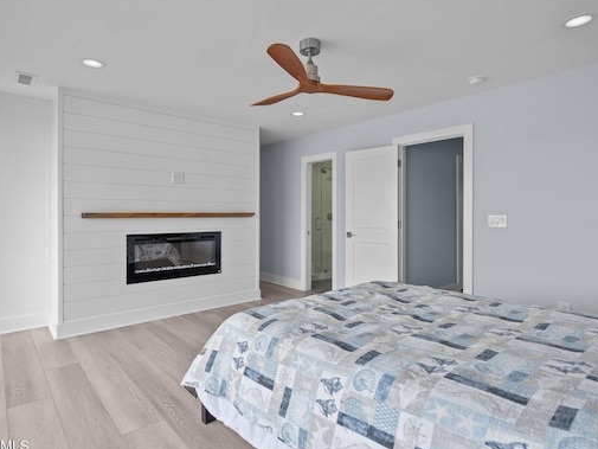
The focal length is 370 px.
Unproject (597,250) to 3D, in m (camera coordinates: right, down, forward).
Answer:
(2.43, 0.21, 3.04)

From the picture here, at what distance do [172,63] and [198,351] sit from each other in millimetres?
2419

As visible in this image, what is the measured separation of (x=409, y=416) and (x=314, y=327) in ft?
2.31

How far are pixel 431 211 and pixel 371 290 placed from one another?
2846mm

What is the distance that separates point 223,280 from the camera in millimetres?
4898

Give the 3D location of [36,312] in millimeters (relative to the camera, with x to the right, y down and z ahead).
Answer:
(-2803, 931, 4013)

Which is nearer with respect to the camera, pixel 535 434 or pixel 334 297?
pixel 535 434

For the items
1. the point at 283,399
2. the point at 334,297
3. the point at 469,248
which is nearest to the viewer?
the point at 283,399

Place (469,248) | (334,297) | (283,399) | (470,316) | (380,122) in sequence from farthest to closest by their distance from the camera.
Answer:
(380,122)
(469,248)
(334,297)
(470,316)
(283,399)

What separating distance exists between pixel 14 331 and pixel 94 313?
0.83 metres

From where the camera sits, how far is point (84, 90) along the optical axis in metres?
3.62

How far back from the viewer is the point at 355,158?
187 inches

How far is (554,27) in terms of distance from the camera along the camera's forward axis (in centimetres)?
237

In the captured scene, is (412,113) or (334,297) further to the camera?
(412,113)

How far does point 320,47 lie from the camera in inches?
103

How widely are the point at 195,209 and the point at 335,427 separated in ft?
11.8

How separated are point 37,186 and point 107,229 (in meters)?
0.90

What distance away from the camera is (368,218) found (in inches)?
184

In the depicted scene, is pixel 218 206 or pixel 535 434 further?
pixel 218 206

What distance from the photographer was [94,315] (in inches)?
152

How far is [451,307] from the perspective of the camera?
2304 mm

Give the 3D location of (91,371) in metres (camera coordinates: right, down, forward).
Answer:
(-1.60, 1.13, 2.91)

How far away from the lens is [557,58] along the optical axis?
285 cm
